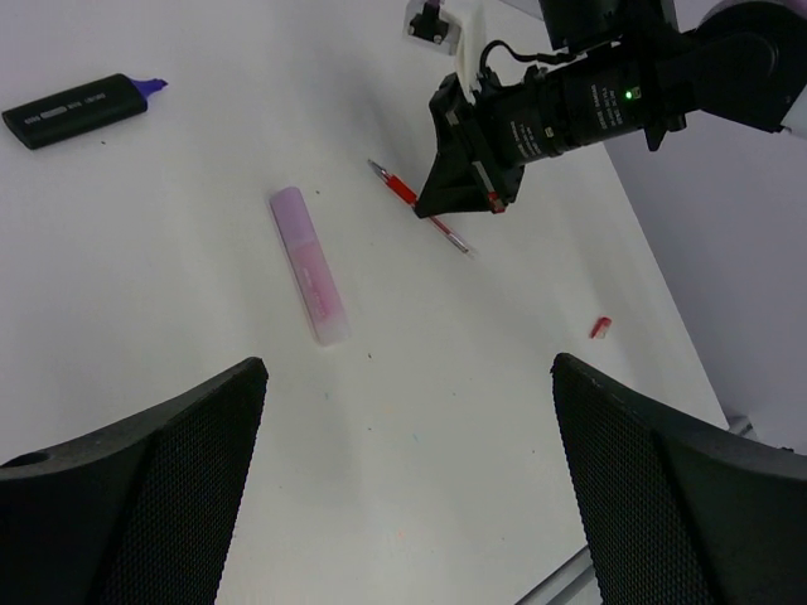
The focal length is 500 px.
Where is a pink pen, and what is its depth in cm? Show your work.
Pixel: (307, 266)
Edge pixels: (283, 189), (336, 342)
Size in the image = sqrt((336 - 283)**2 + (342 - 189)**2) = 162 px
True size ~ 11.7 cm
Distance from the camera = focal length * true size / size in the image = 500 * 11.7 / 162 = 36.1 cm
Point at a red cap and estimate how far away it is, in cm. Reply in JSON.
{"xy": [602, 328], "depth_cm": 57.4}
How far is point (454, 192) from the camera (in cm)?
41.9
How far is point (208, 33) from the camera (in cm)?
38.3
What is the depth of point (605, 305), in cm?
60.4
